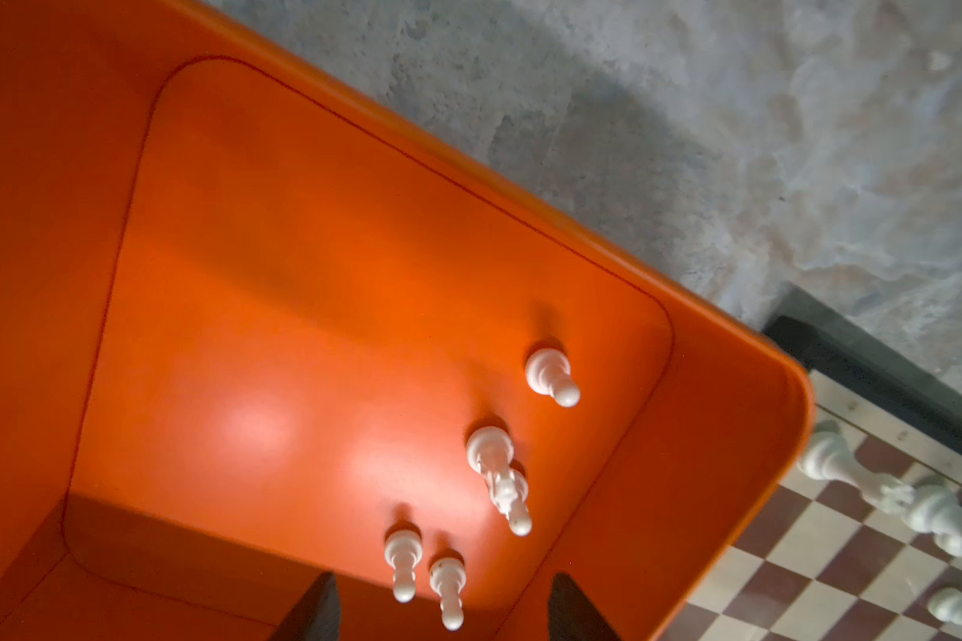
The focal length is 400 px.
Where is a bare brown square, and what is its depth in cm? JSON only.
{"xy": [774, 585], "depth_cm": 17.8}
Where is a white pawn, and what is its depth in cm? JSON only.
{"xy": [448, 573], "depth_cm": 16.6}
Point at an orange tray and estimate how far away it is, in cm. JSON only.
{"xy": [242, 298], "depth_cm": 12.9}
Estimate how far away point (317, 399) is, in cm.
14.2
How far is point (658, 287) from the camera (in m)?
0.08
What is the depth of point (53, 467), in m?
0.13
